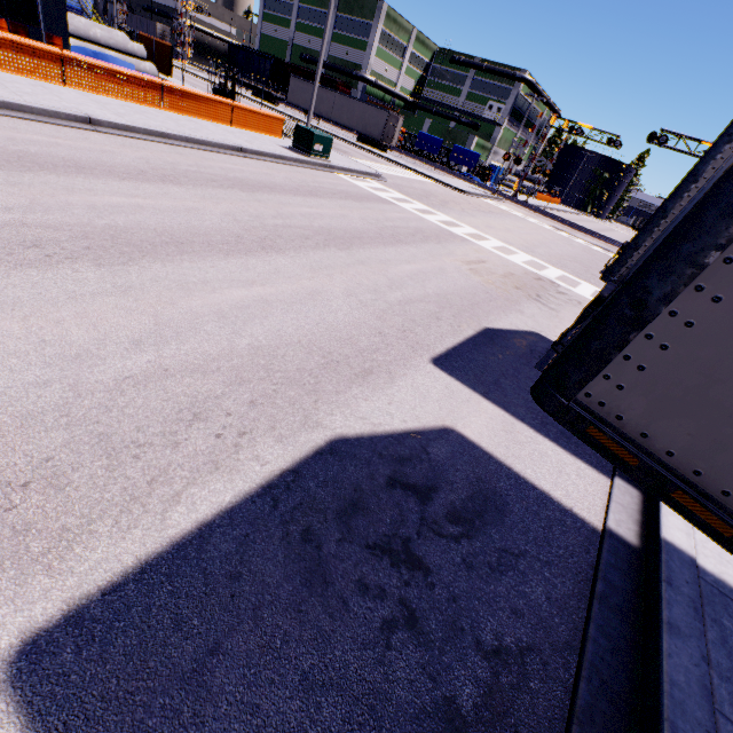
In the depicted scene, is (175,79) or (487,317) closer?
(487,317)

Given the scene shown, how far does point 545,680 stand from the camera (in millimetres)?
2535

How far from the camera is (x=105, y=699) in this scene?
1.83 m

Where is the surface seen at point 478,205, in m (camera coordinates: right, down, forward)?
(8.22, -11.84, 26.97)

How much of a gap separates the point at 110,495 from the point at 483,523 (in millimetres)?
3111

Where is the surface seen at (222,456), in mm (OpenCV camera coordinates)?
(-1242, 777, 3168)

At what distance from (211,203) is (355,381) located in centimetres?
652

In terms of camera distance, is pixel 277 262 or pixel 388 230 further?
pixel 388 230

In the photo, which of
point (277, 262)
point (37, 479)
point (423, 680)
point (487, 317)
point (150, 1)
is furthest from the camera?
point (150, 1)

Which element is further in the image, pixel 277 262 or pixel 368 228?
pixel 368 228

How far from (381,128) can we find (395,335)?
3883 cm

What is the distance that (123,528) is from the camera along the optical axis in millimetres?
2475

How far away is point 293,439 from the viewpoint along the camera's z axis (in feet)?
11.7

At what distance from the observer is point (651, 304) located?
1521 mm

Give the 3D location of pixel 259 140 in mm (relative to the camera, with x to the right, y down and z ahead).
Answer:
(-4981, -10521, 17047)

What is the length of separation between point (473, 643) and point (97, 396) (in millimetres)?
3627

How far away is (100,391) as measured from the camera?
3.31 meters

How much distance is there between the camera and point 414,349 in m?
5.82

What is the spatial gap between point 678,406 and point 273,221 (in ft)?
29.1

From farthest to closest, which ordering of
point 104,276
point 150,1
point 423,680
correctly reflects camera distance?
point 150,1
point 104,276
point 423,680

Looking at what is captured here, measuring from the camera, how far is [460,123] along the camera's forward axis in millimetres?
59375

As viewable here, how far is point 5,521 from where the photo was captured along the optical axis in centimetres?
230

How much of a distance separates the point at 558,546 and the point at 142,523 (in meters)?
3.59
